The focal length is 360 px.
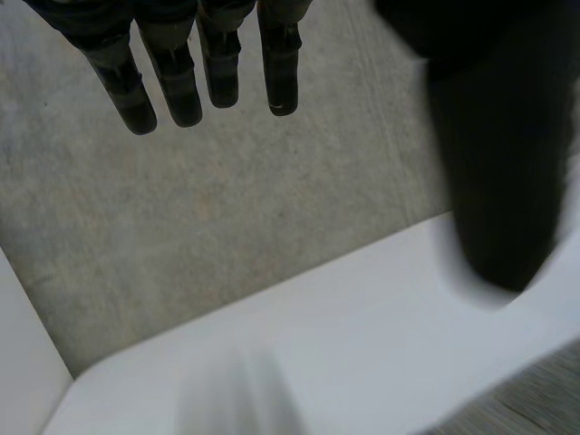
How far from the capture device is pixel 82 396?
16.76 inches

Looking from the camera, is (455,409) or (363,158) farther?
(363,158)

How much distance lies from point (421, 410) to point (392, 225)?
37.6 cm

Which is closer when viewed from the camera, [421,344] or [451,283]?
[421,344]

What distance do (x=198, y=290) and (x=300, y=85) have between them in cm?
34.1

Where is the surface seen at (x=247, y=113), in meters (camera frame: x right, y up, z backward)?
(-0.062, 0.154, -0.513)

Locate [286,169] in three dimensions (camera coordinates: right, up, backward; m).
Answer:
(-0.006, 0.078, -0.538)

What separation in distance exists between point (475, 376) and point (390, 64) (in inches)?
18.39

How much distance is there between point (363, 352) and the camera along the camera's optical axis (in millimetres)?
332

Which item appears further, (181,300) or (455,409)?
(181,300)

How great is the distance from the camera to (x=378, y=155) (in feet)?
1.879

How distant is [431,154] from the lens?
23.52 inches

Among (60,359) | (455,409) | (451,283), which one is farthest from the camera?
(60,359)

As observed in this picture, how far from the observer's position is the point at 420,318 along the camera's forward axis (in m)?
0.350

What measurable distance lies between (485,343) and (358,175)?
332 mm

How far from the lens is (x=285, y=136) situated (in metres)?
0.531

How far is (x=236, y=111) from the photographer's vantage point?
50.9cm

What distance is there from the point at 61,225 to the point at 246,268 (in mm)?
260

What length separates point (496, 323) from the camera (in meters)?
0.307

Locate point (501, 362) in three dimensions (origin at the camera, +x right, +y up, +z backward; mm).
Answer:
(159, -107, -265)

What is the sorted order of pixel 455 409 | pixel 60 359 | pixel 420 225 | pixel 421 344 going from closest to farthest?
pixel 455 409
pixel 421 344
pixel 60 359
pixel 420 225

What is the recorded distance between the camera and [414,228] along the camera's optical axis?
1.925 feet

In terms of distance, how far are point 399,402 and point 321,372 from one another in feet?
0.267
